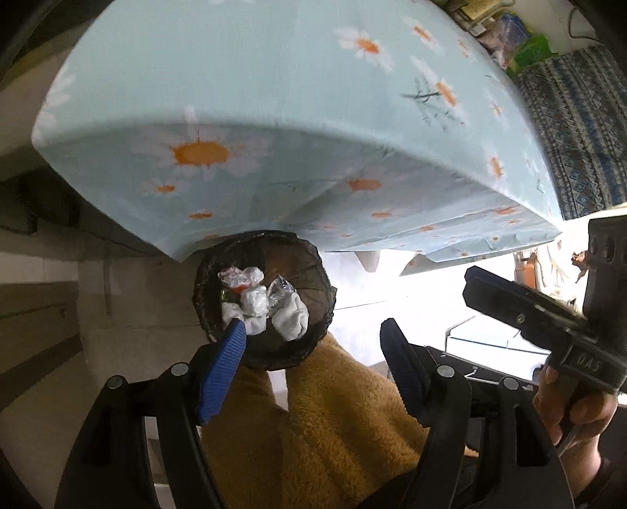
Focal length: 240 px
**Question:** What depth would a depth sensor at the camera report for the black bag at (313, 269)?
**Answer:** 0.461 meters

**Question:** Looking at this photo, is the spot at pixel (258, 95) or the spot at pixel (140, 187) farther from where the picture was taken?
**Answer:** the spot at pixel (140, 187)

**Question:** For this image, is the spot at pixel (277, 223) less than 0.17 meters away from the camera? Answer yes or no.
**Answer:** no

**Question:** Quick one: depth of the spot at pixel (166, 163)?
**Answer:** 0.093 meters

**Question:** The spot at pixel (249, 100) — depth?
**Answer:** 0.072 meters

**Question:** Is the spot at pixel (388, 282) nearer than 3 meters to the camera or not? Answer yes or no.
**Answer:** yes

